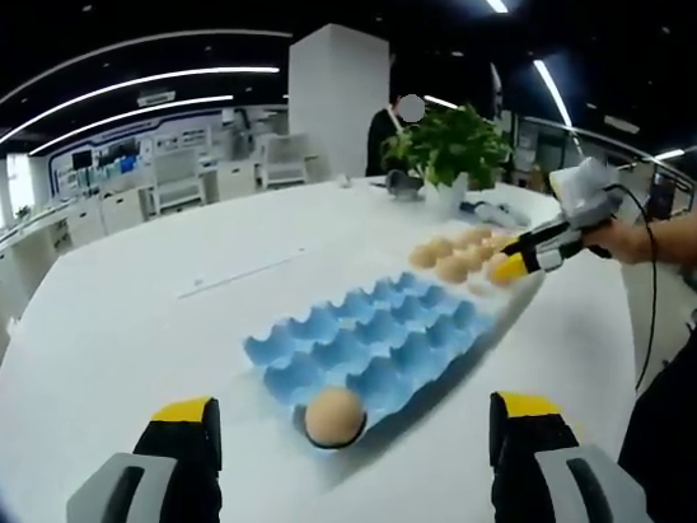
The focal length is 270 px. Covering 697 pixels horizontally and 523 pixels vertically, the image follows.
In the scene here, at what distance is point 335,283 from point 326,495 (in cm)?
29.6

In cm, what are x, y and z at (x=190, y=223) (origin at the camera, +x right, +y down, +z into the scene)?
(-47.0, -11.8, 70.1)

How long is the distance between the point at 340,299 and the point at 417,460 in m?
0.234

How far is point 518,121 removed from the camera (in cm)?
458.8

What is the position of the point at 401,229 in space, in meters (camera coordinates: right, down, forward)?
(0.122, -0.074, 0.618)

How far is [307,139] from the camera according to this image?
9.273 ft

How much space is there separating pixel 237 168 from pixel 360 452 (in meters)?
2.641

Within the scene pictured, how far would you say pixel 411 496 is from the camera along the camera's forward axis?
0.434ft

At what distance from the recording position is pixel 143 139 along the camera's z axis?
4.888 metres

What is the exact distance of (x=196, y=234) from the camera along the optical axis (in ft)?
1.997

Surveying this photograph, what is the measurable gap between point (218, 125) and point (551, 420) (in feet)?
25.121

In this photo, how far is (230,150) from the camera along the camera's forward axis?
285.3 cm

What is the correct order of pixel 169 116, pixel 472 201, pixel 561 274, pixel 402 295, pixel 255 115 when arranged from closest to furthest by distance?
1. pixel 402 295
2. pixel 561 274
3. pixel 472 201
4. pixel 169 116
5. pixel 255 115

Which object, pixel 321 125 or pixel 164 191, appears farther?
pixel 321 125

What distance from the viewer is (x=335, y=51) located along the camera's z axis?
255.1cm

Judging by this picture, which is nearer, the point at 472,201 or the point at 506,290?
the point at 506,290

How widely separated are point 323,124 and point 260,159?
93.9 cm

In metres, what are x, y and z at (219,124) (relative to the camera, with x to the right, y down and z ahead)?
(-3.365, -3.625, 5.841)

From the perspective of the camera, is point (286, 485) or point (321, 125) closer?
point (286, 485)

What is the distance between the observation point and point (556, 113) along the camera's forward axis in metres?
3.522

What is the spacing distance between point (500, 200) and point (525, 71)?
13.183 feet

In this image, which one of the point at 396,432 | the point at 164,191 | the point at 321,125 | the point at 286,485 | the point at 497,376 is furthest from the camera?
the point at 321,125

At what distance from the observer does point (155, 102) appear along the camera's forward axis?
4018 mm
